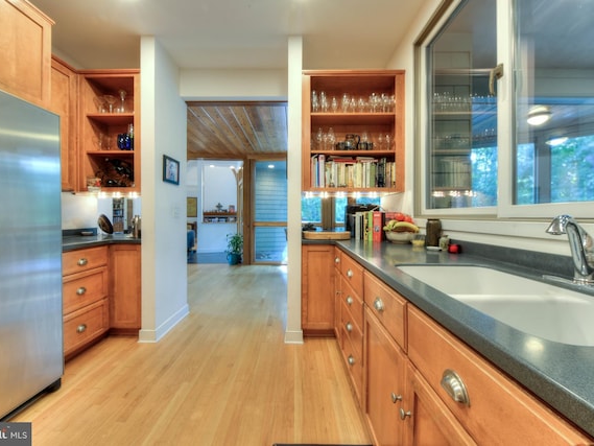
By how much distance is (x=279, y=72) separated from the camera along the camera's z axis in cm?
293

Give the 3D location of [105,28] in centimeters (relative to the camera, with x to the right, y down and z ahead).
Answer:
(-161, -164, 233)

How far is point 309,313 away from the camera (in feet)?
8.08

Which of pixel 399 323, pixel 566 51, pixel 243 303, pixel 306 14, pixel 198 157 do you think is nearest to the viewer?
pixel 399 323

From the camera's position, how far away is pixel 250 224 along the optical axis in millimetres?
5998

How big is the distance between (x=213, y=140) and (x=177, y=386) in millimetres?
4404

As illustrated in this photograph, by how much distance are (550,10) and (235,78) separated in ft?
8.22

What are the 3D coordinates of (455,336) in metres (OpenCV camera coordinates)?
(0.34, 0.25, 0.61)

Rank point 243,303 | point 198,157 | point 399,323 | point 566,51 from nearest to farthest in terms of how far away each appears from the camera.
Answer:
point 399,323 → point 566,51 → point 243,303 → point 198,157

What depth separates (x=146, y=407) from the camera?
1.57m

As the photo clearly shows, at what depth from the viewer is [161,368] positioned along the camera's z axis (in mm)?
1986

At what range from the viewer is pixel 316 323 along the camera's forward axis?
2461mm

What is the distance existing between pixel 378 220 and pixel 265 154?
417 cm

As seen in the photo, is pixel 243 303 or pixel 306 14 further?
pixel 243 303

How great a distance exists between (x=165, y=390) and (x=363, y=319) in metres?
1.33

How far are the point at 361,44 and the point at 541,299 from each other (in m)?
2.54

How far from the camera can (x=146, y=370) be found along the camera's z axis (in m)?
1.96

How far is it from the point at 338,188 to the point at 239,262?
4.13 meters

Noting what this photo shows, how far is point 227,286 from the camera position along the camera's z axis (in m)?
4.29

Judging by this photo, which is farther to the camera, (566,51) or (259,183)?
(259,183)

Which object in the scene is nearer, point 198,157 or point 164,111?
point 164,111

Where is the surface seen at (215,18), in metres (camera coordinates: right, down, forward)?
(-0.65, -1.63, 2.21)

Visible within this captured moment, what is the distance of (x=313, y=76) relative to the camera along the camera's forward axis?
2493 millimetres
